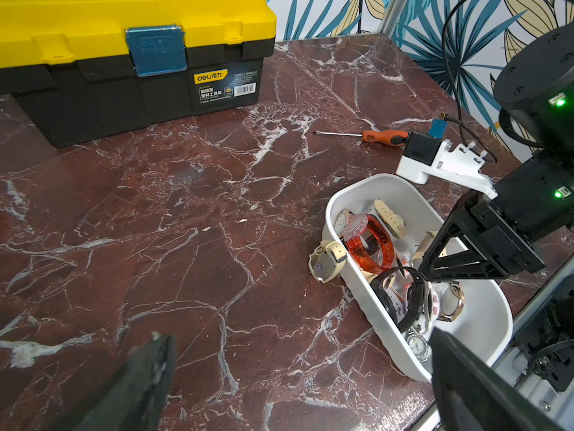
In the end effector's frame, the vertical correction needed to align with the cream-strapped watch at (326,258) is 0.123 metres down.
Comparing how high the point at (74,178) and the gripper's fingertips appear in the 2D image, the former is higher.
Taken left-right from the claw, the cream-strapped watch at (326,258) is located 0.031 metres right.
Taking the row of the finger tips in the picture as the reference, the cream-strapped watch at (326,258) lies above it.
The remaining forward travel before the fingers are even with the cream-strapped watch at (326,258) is 0.191 metres.
